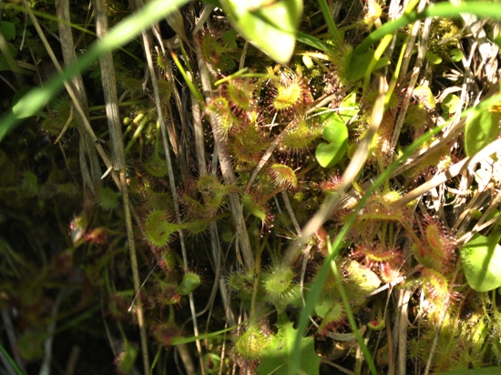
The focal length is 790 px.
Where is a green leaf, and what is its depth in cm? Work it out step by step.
Pixel: (486, 263)
Endpoints: (476, 233), (494, 288)
Size in the image = √((494 - 476)² + (288 - 233)²) = 58 px
Physical size ≈ 1.6 cm
Depth = focal length × physical size / size in the image = 790 × 1.6 / 58 = 21.8 cm
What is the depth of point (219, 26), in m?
0.223
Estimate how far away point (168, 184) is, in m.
0.237
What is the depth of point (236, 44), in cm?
22.4
